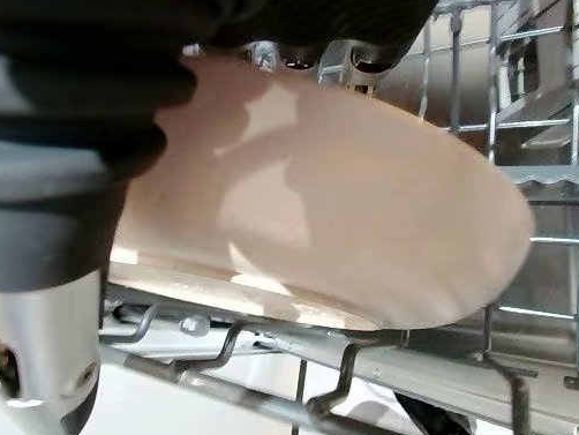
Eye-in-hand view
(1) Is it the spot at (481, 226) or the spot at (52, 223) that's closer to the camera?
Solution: The spot at (52, 223).
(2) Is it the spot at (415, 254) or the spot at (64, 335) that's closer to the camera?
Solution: The spot at (64, 335).
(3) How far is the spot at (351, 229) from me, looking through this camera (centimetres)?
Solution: 8.7 cm.
